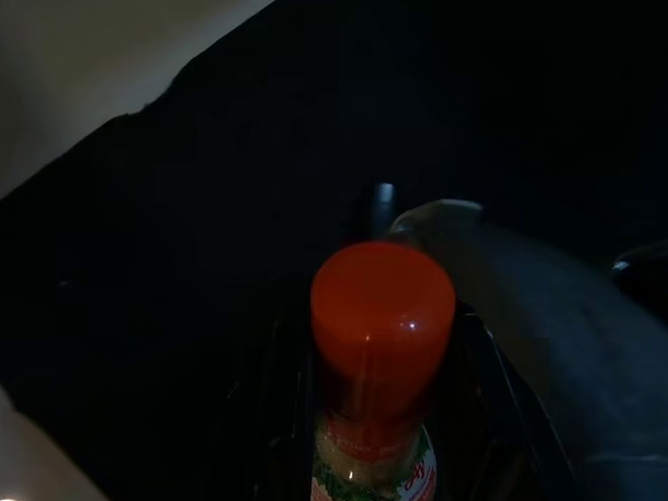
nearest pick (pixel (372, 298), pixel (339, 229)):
Pixel (372, 298)
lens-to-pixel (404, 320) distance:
71 millimeters
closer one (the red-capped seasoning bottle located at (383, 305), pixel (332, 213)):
The red-capped seasoning bottle located at (383, 305)
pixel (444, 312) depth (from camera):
75 millimeters
